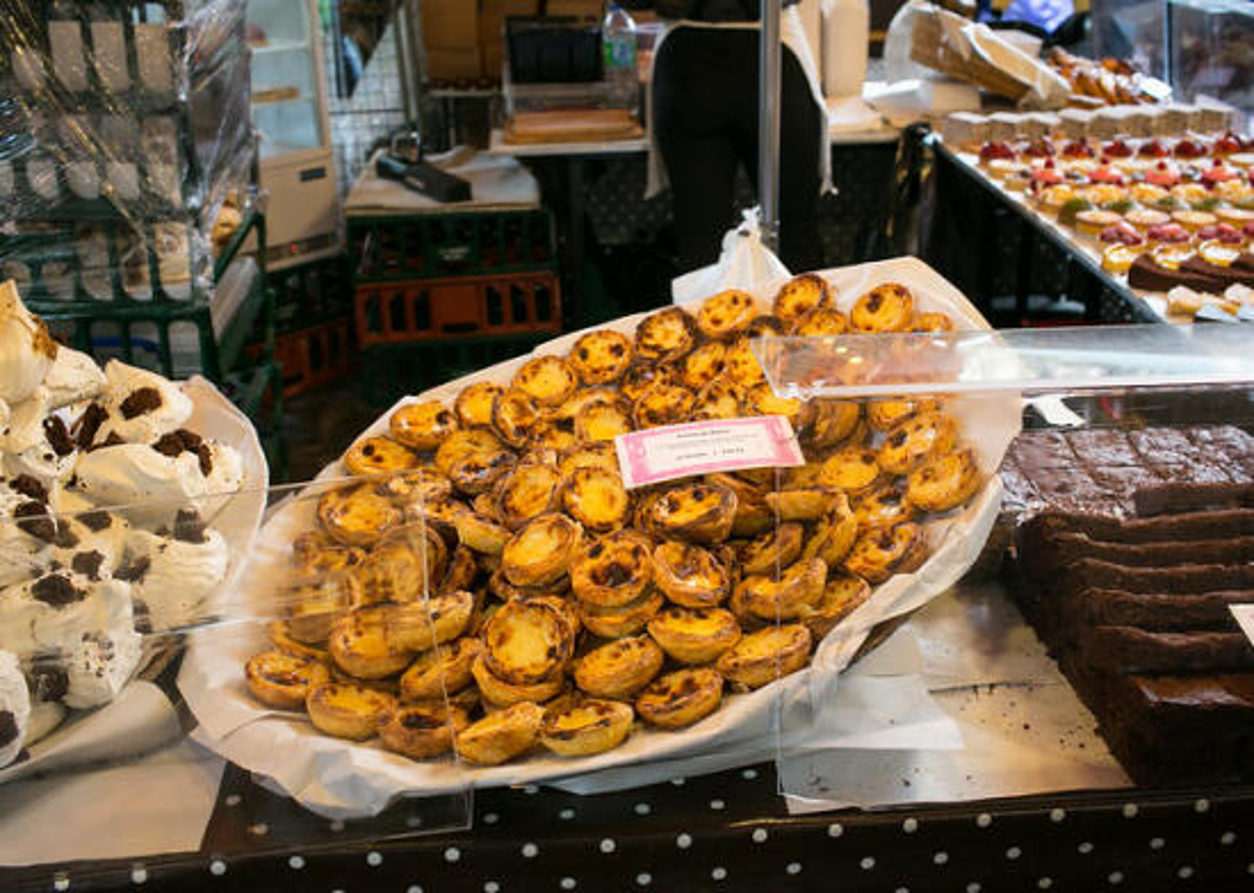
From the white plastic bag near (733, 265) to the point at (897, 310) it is 32 centimeters.
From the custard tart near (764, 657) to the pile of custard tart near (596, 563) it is 18 centimeters.
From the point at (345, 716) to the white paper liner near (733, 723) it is 34 centimeters.
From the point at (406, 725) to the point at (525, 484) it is 30 centimeters.
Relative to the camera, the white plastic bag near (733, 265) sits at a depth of 231 centimeters.
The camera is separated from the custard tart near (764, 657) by 171 centimeters.
